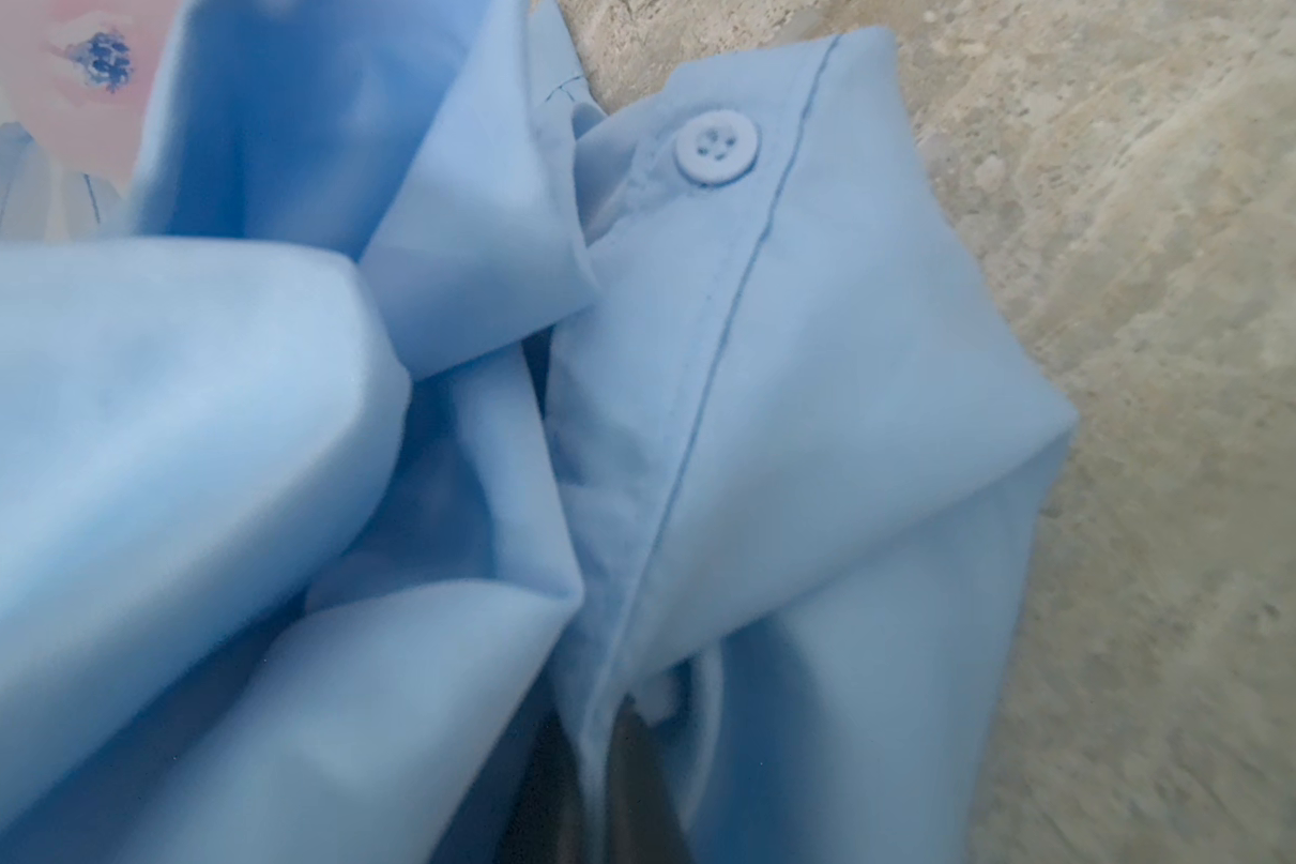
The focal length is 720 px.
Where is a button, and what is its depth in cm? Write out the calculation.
Pixel: (720, 139)
Opposite edges: (674, 148), (758, 148)
Span in pixels = 758 - 674 = 84 px
Real span ~ 1.2 cm
Depth = focal length * real span / span in pixels = 720 * 1.2 / 84 = 10.3 cm
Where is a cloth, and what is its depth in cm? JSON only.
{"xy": [135, 559], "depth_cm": 5.5}
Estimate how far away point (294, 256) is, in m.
0.068
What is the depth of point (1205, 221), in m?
0.126
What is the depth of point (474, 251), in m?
0.081
